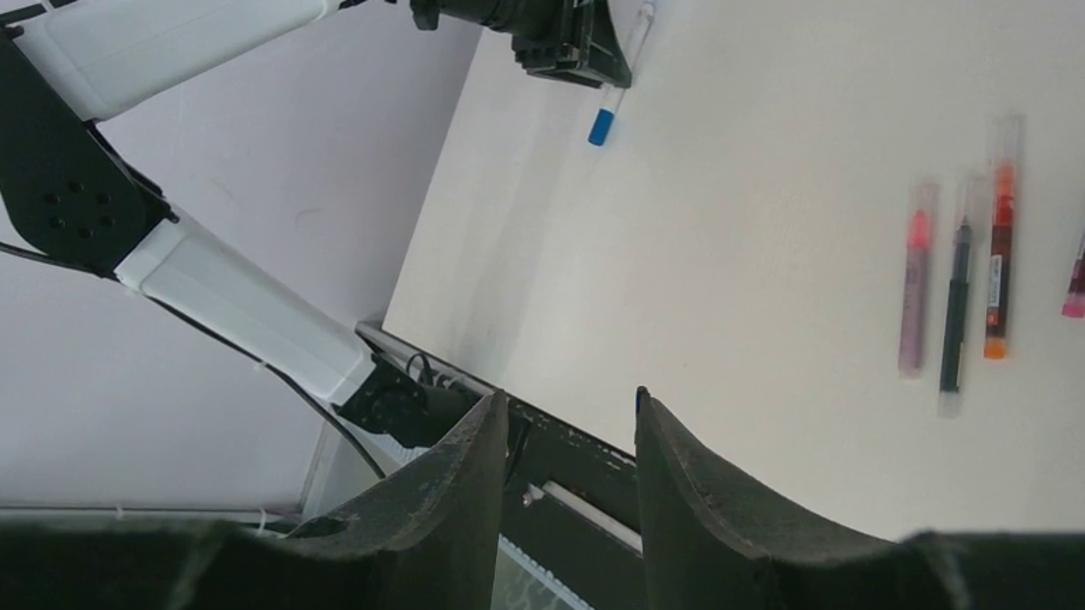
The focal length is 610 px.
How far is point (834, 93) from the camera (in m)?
0.437
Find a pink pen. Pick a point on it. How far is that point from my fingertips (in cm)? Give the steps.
Where the fingertips would meet: at (570, 407), depth ≈ 14.9 cm
Pink pen: at (922, 214), depth ≈ 37.6 cm
Ahead = object depth - fingertip depth = 37.6 - 14.9 = 22.7 cm
Right of the fingertips ≈ 21.6 cm
Down from the fingertips ≈ -9.4 cm
Total distance = √(ahead² + right² + down²) = √(22.7² + 21.6² + (-9.4)²) = 32.7 cm
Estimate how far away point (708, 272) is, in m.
0.478
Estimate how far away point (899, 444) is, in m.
0.357
